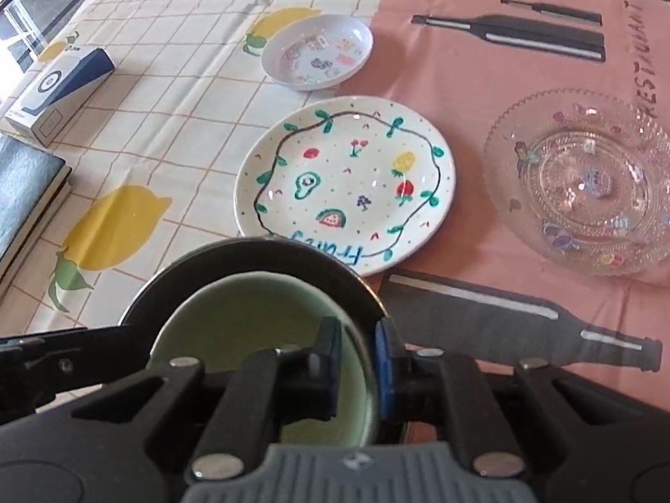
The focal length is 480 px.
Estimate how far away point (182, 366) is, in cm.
8.6
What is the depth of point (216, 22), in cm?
45.5
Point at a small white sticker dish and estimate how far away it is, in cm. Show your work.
Position in the image: (317, 47)
Endpoints: (262, 70), (373, 36)
Size in the image = sqrt((373 - 262)**2 + (70 - 36)**2) = 116 px
True size ~ 9.7 cm
Depth = focal length * true size / size in the image = 480 * 9.7 / 116 = 40.1 cm
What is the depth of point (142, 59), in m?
0.448
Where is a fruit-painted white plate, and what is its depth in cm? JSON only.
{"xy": [346, 181], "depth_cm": 31.4}
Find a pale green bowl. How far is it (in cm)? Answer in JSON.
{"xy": [240, 328], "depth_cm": 16.7}
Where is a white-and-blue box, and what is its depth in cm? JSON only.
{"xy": [62, 85], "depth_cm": 40.2}
